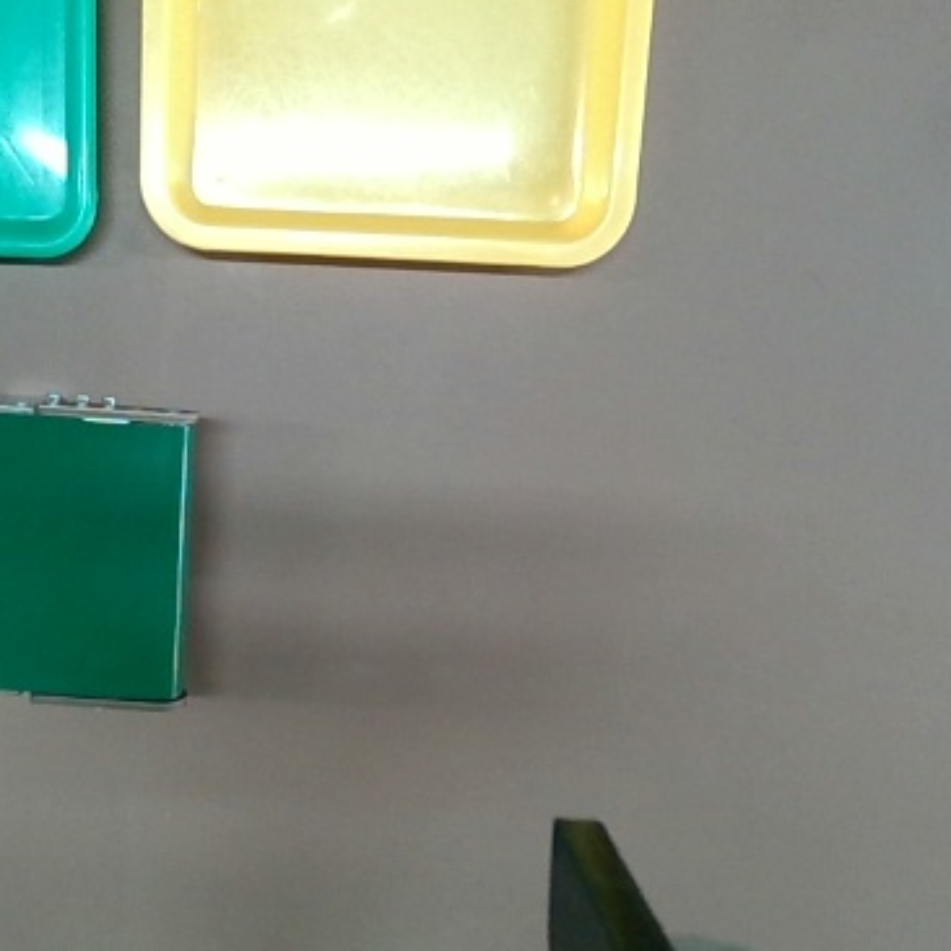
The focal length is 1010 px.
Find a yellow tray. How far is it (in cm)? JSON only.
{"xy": [396, 37], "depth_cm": 54.5}
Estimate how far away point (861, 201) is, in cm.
56.1
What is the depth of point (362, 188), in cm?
56.0
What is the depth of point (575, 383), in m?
0.578
